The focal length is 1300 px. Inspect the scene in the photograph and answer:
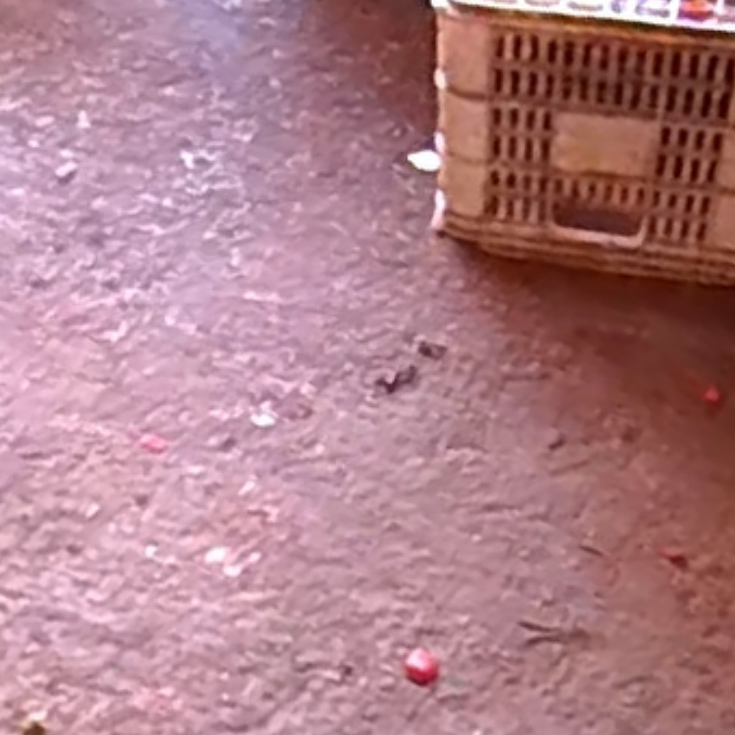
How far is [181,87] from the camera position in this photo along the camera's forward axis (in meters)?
1.569

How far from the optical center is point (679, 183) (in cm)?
124.9

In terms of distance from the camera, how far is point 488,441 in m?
1.182

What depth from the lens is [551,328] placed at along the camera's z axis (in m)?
1.277

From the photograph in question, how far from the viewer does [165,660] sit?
104.5 cm

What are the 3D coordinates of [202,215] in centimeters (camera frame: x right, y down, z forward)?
(-17.6, -16.3, 140.5)

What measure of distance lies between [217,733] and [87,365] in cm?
41.0

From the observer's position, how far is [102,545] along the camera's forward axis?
1119mm

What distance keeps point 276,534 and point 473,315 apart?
12.53 inches

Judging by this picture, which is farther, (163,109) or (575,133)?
(163,109)

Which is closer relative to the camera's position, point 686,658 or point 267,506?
point 686,658

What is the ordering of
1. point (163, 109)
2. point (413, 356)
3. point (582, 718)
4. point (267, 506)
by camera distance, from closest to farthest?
1. point (582, 718)
2. point (267, 506)
3. point (413, 356)
4. point (163, 109)

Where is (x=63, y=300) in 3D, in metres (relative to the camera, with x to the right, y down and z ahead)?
(-0.302, -0.068, 1.320)

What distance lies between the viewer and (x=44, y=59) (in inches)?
63.09

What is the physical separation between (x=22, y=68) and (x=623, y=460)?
35.25 inches

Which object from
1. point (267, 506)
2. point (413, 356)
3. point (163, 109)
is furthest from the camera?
point (163, 109)

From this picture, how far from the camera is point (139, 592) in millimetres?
1089

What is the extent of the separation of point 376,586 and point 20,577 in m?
0.295

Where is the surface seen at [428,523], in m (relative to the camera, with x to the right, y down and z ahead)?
(0.053, 0.134, 1.121)

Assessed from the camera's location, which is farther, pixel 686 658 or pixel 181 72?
pixel 181 72

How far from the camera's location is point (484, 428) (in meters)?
1.193

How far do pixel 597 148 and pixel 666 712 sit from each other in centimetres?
53.3

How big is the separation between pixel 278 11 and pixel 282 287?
1.676 feet
